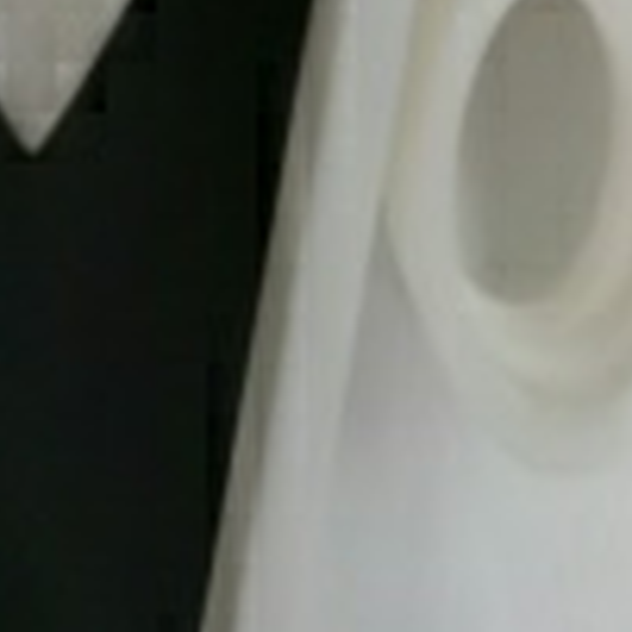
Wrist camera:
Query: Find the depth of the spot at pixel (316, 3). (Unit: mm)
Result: 117
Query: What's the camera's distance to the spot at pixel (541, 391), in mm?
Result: 105
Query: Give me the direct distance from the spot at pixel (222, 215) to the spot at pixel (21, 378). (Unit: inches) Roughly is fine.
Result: 1
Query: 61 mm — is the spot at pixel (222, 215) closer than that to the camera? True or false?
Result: false
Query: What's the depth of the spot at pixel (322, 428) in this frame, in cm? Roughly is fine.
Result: 10
